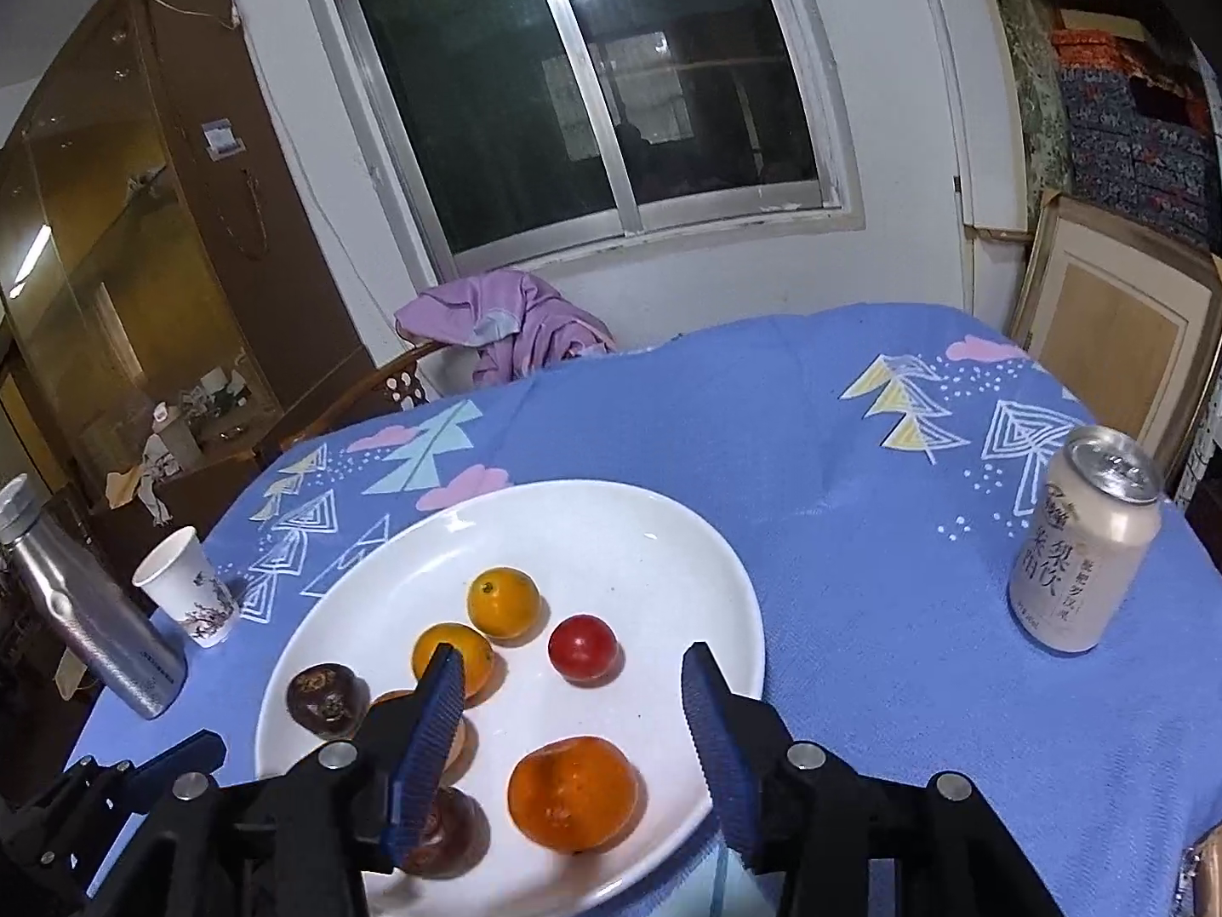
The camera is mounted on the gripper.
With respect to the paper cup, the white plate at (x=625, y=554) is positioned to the right in the frame.
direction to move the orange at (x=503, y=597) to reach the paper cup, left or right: left
